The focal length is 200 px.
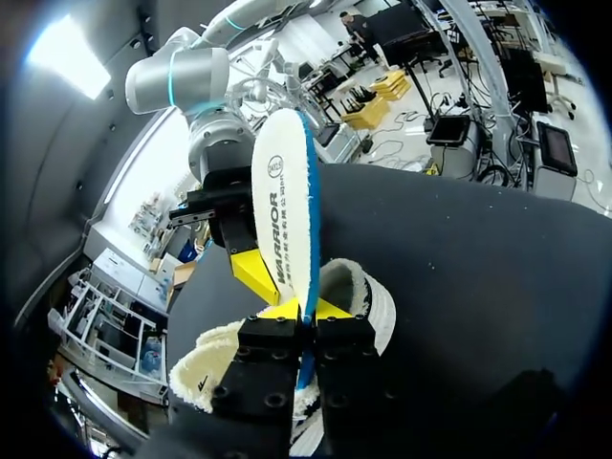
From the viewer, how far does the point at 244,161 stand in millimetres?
181

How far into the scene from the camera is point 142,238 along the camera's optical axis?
11.877 ft

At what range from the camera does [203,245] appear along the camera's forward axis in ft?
3.936

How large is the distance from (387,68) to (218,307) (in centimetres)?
420.2

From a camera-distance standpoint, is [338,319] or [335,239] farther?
[335,239]

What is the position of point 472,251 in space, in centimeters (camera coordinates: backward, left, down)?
(-12.2, -13.3, 2.2)

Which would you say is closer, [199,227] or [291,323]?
[291,323]

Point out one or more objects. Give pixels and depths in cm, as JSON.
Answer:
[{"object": "insole", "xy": [282, 215], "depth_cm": 10.6}]

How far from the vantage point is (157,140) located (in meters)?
3.321

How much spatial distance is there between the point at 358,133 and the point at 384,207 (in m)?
1.960

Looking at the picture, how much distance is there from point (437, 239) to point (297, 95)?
186.4cm

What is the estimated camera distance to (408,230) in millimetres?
179

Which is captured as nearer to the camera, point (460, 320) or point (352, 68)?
point (460, 320)

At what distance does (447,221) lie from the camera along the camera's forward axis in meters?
0.154

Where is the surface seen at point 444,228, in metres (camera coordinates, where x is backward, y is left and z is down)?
(-0.153, -0.123, 0.003)

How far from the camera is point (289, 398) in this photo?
0.050m

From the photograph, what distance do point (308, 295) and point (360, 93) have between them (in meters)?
2.457

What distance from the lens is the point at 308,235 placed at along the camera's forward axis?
3.59 inches
